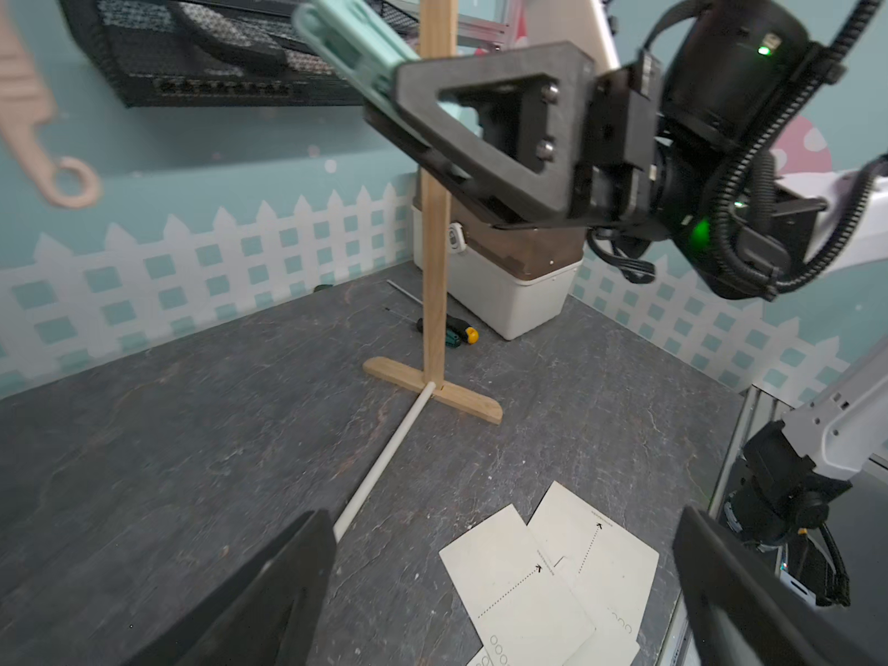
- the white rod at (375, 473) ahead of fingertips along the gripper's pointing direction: 9.8 in.
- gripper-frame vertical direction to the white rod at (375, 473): Down.
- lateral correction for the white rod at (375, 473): Left.
